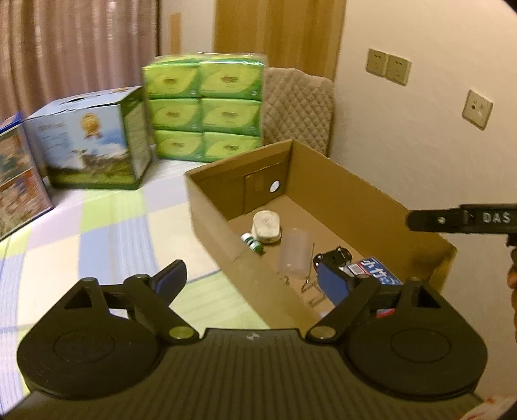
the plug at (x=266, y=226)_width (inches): 1.8
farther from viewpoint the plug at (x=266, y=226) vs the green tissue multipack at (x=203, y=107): green tissue multipack
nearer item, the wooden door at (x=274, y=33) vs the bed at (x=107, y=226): bed
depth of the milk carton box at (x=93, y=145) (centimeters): 40.0
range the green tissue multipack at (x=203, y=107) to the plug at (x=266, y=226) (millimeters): 293
